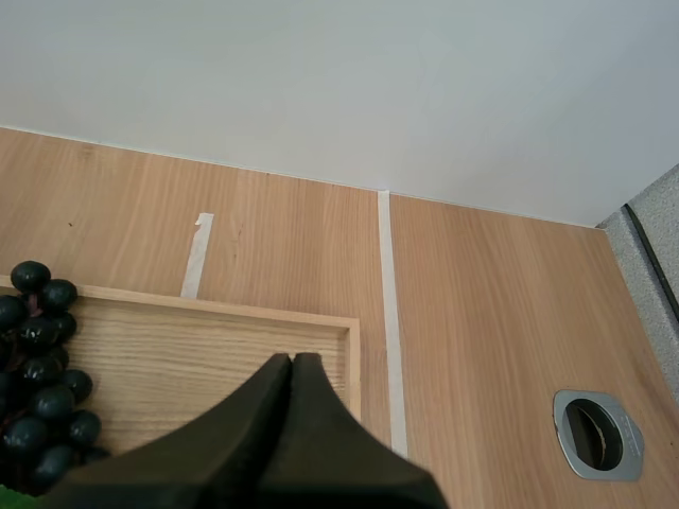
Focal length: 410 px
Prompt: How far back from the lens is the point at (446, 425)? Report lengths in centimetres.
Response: around 31.2cm

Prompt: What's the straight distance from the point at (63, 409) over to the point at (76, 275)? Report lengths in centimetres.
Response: around 11.9cm

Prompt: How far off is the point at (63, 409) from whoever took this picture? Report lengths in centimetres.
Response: around 21.9cm

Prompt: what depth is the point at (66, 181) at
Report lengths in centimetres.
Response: around 34.1cm

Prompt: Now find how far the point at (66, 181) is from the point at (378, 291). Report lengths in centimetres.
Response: around 27.9cm

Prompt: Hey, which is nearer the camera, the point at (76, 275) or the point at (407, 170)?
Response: the point at (76, 275)

